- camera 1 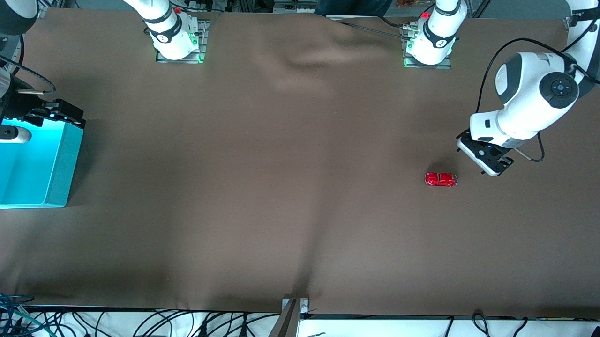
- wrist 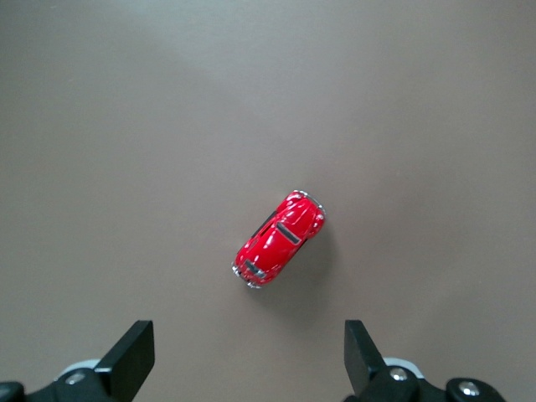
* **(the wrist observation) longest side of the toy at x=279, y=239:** 0.098 metres
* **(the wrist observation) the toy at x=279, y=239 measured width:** 0.040 metres
